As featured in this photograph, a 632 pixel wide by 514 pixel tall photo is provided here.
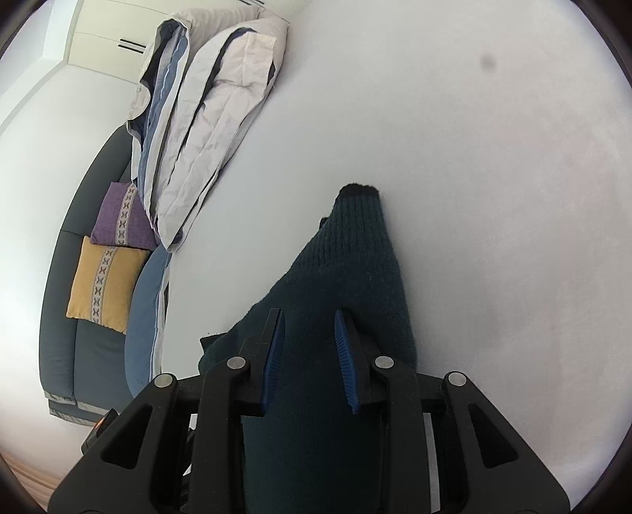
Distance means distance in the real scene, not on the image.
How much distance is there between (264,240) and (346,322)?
0.541 feet

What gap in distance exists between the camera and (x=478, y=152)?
0.324 ft

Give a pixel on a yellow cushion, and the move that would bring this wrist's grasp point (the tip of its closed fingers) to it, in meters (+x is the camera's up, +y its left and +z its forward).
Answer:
(103, 285), offset (-0.110, 0.947, 0.677)

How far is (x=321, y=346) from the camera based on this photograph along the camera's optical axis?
11.8cm

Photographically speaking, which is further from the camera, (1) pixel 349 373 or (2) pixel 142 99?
(2) pixel 142 99

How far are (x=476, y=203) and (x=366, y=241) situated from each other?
0.061 m

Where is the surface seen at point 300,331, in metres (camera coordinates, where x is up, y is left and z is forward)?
(-0.042, 0.005, 0.126)

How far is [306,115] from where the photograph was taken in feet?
0.839

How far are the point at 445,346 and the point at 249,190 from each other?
30.4cm

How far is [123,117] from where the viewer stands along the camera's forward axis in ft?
4.591

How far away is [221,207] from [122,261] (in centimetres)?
88.6

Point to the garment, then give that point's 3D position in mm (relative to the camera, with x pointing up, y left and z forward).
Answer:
(347, 268), at (-8, -19, 121)

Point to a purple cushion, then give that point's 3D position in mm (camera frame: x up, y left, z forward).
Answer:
(122, 218), at (176, 943, 945)

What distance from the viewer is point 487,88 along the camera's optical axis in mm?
93

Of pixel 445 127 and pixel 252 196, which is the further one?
pixel 252 196

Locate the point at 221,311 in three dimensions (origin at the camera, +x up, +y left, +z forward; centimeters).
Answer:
(-7.6, 11.5, 29.6)

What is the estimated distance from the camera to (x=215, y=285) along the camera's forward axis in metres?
0.337

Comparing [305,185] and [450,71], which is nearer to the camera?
[450,71]

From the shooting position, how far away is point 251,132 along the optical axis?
0.405m

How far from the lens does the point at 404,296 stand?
0.110 m
